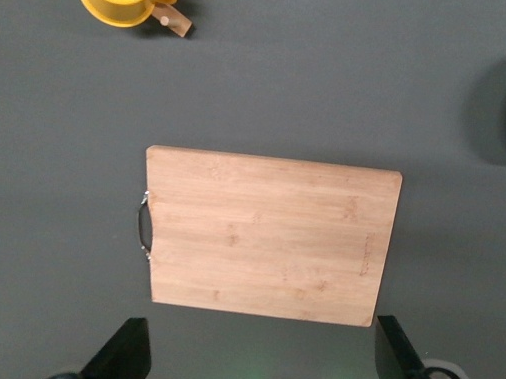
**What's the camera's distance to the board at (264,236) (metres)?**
Approx. 0.532 metres.

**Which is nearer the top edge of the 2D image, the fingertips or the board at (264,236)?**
The board at (264,236).

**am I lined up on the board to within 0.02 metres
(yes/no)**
No.

